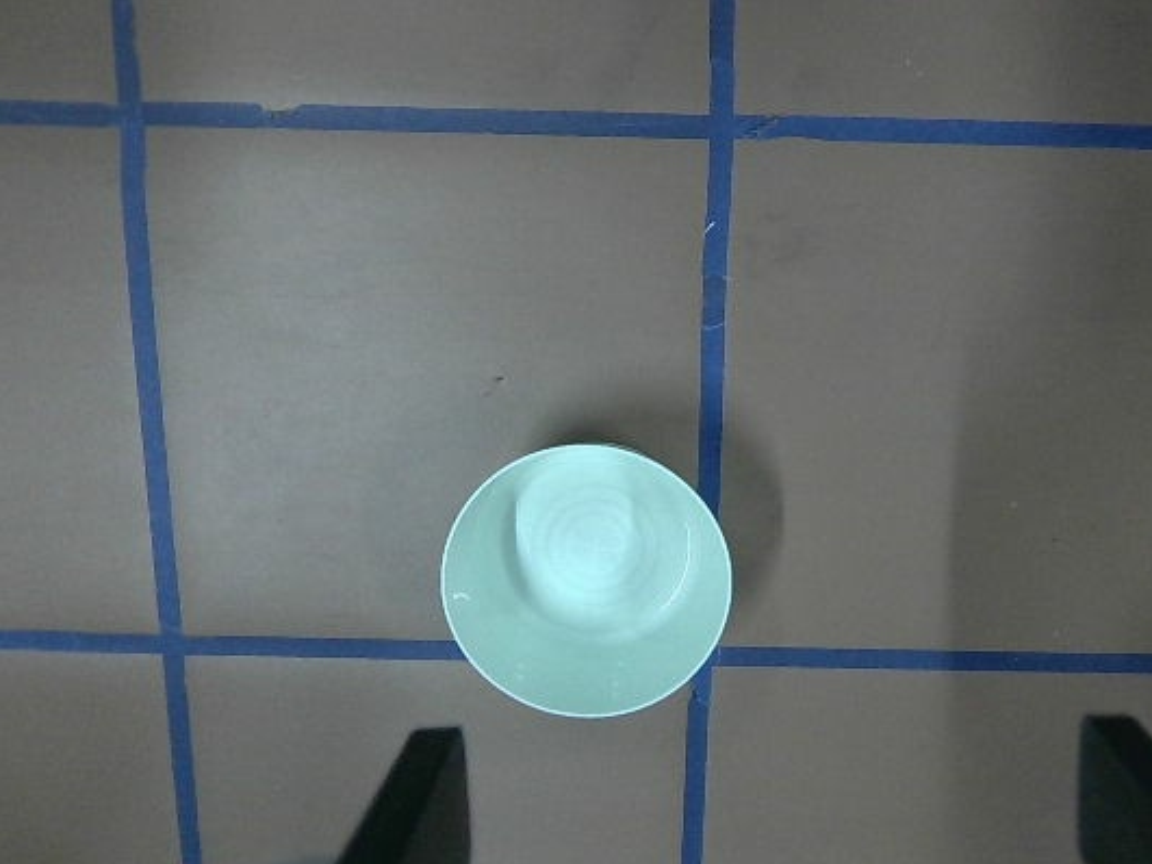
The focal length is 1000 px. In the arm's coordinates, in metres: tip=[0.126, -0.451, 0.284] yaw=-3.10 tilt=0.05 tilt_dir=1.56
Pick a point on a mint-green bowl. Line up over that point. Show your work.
Mint-green bowl: pixel (584, 563)
Going straight down, the gripper lands at: (723, 419)
Error right in the image ≈ -0.063 m
Error up in the image ≈ -0.064 m
Image right, in the arm's axes = (cos(yaw), sin(yaw)) = (cos(-3.10), sin(-3.10)) = (-0.999, -0.042)
Image up, in the arm's axes = (-sin(yaw), cos(yaw)) = (0.042, -0.999)
Move = error right * image right + error up * image up = -0.063 * (-0.999, -0.042) + (-0.064) * (0.042, -0.999) = (0.060, 0.067) m
Target = tip + move = (0.126, -0.451) + (0.060, 0.067) = (0.186, -0.384) m
Distance to move = sqrt(0.060^2 + 0.067^2) = 0.090 m
Lined up before moving (within 0.02 m)? 0.090 >= 0.02, so no
